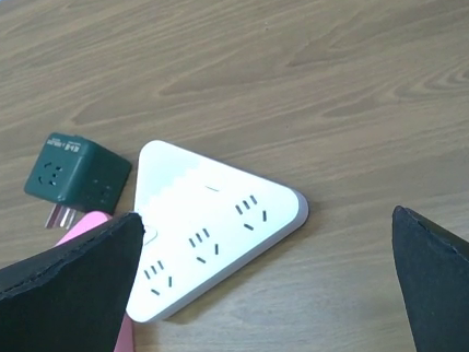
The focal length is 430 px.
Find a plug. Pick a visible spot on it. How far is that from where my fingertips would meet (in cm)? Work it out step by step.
Where the fingertips would meet: at (265, 219), depth ≈ 14.9 cm
Plug: at (78, 176), depth ≈ 34.6 cm
Ahead = object depth - fingertip depth = 34.6 - 14.9 = 19.7 cm
Right of the fingertips ≈ -15.8 cm
Down from the fingertips ≈ -0.9 cm
Total distance = √(ahead² + right² + down²) = √(19.7² + (-15.8)² + (-0.9)²) = 25.3 cm
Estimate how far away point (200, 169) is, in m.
0.32
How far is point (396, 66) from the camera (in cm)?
34.2
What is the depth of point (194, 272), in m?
0.30
